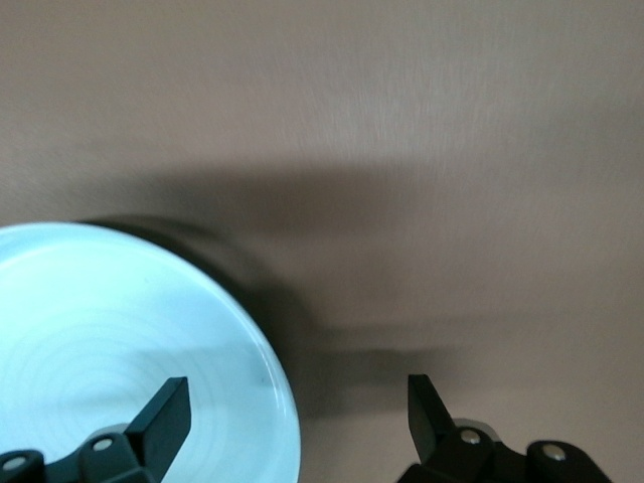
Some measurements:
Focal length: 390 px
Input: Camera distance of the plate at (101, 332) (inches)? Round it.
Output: approximately 7 inches
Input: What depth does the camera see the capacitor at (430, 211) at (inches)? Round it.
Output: not visible
